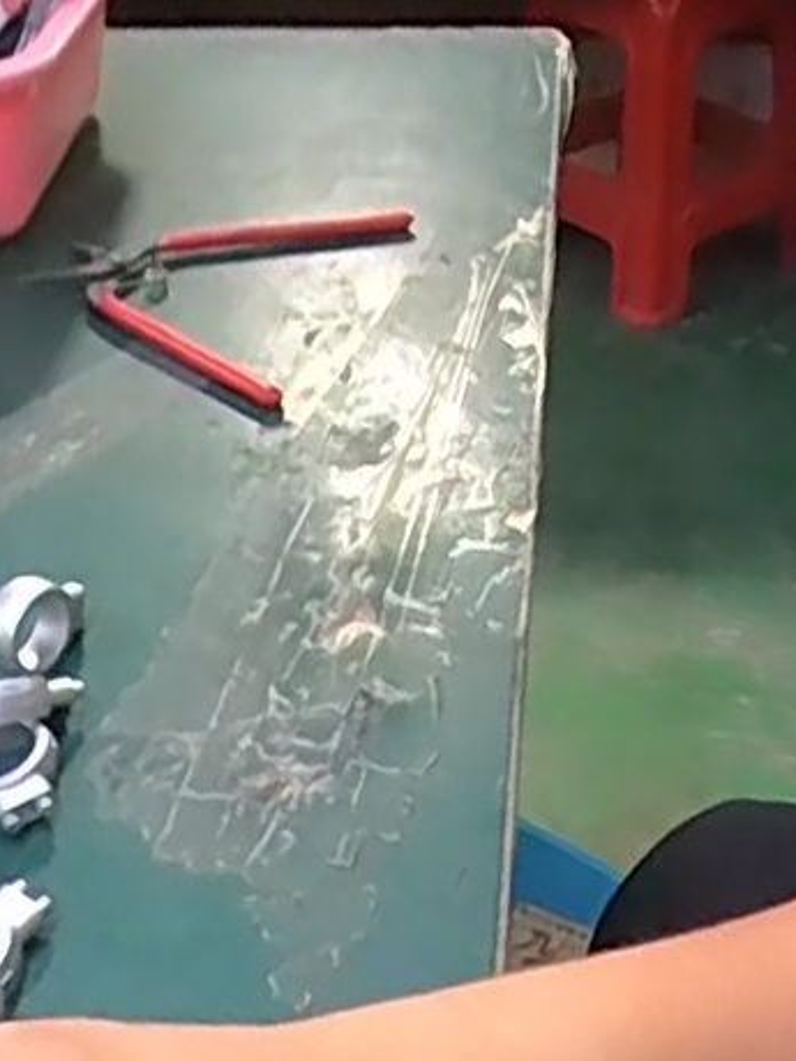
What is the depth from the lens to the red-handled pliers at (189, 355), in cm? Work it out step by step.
Opposite edges: (27, 274), (412, 237)
Real span parallel to the image plane: about 15.0 cm
Span in pixels = sqrt((412 - 27)^2 + (274 - 237)^2) = 387 px
Focal length: about 1350 px
Depth = focal length * real span / span in pixels = 1350 * 15.0 / 387 = 52.3 cm
